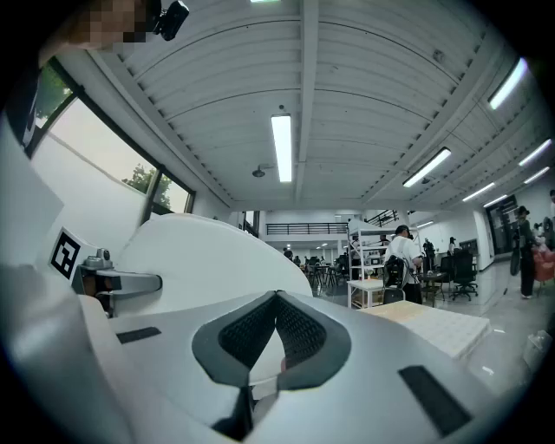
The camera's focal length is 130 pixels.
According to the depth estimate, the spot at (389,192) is 2.7 m from the camera.
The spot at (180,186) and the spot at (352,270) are 4.2 m apart.
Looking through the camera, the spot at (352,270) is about 2.9 m away.
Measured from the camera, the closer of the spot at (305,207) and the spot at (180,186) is the spot at (180,186).
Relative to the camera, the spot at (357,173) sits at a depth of 2.3 m.
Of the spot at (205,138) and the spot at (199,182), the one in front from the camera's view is the spot at (205,138).
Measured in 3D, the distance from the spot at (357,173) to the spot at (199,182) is 3.1 m.
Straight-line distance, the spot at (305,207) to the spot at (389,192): 2.3 m.
